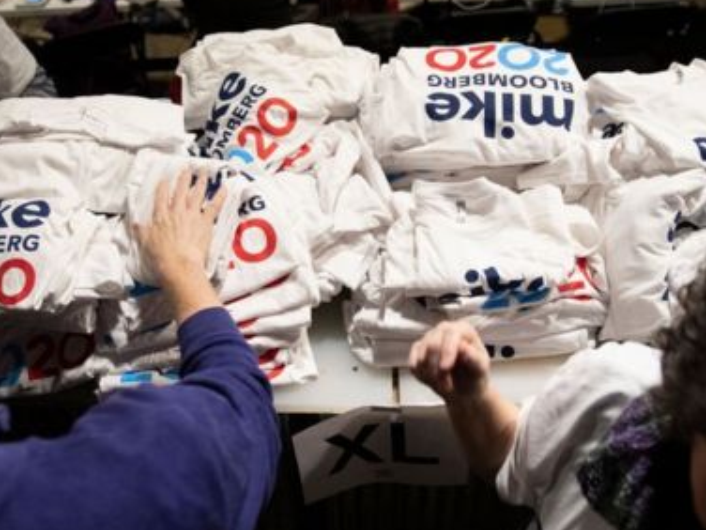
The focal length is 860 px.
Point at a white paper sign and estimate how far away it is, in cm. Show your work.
Pixel: (378, 450)
Edge pixels: (297, 457), (457, 444)
Apparent size = sqrt((457 - 297)^2 + (457 - 444)^2) = 161 px
Physical size ≈ 25.2 cm
Distance from the camera = focal length * physical size / apparent size = 860 * 25.2 / 161 = 134.6 cm
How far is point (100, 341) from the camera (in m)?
1.349
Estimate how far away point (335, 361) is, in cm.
139.7
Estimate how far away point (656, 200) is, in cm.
134.1
